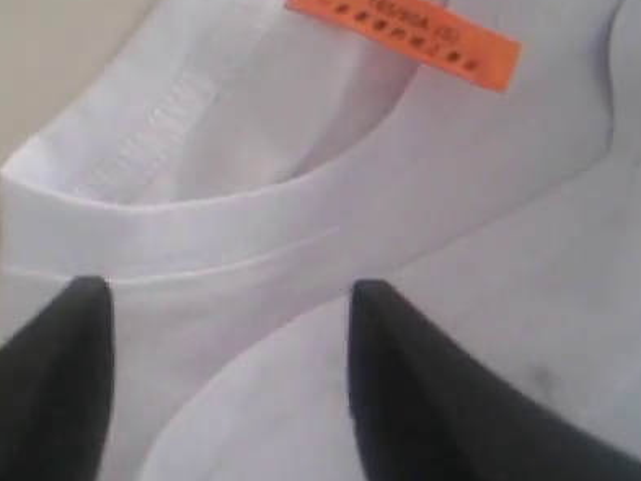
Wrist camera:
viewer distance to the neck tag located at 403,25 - 7.5 in
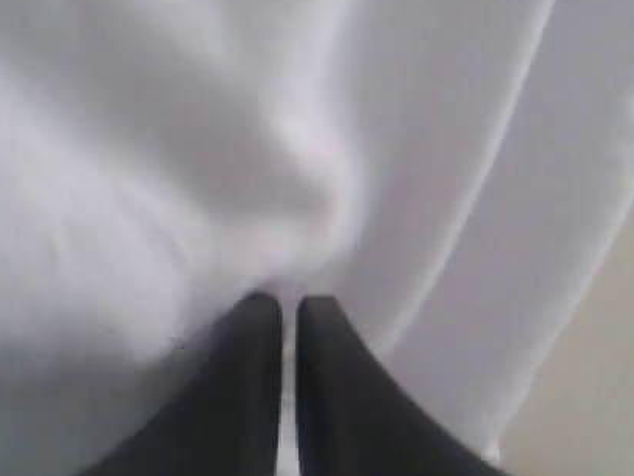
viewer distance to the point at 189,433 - 3.3 in
